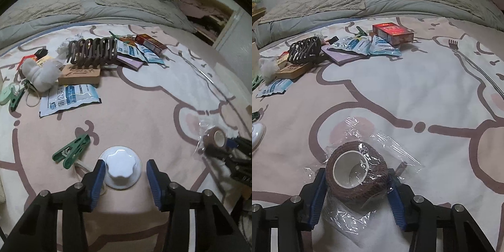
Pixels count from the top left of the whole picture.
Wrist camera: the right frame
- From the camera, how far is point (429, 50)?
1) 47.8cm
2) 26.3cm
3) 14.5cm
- 2)
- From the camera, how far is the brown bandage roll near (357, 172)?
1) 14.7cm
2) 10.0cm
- 2)
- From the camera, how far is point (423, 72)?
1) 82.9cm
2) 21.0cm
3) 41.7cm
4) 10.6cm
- 2)
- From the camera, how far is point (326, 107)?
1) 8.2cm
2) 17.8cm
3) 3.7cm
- 2)
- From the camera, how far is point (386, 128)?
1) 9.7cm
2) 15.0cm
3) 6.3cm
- 2)
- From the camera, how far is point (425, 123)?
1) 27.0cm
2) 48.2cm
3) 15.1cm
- 3)
